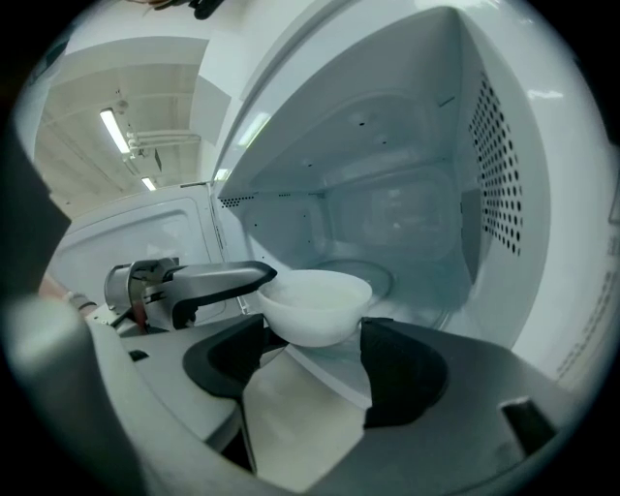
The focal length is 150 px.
Q: Give the depth of the spot at (382, 145) relative to the camera. In centimetres, please. Round it. Tell me briefly.
A: About 16 cm.
Q: depth from camera for the spot at (371, 351)
In centimetres, please. Round it. Tell me briefly.
A: I'd estimate 7 cm.
Q: If you measured straight from the spot at (382, 145) to the spot at (325, 172) with a ruler, what would you get, in centimetres? Round it. Tell me briefly.
A: Estimated: 11 cm.
